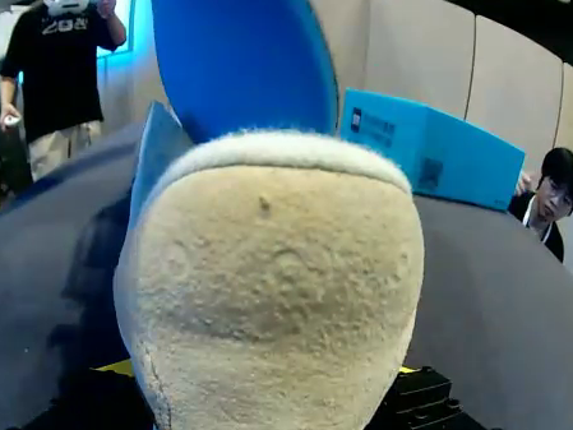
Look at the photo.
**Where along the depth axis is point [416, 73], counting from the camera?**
Roughly 1560 millimeters.

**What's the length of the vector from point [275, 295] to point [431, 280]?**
Roughly 215 millimeters.

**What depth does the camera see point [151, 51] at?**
Roughly 1484 millimeters.

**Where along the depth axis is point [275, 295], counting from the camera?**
Roughly 45 millimeters.

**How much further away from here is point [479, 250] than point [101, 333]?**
Roughly 152 millimeters.

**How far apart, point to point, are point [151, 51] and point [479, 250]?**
Roughly 2079 millimeters.

